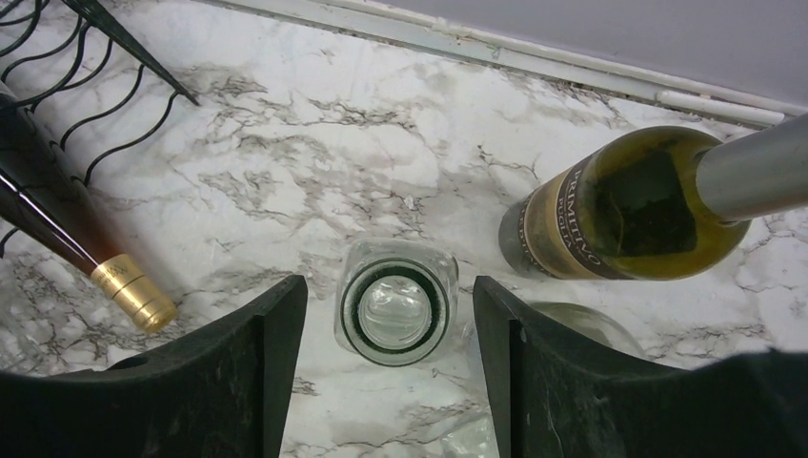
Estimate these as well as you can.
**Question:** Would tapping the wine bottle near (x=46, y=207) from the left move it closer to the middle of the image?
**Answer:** yes

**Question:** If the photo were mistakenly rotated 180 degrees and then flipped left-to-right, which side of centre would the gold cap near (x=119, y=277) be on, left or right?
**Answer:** left

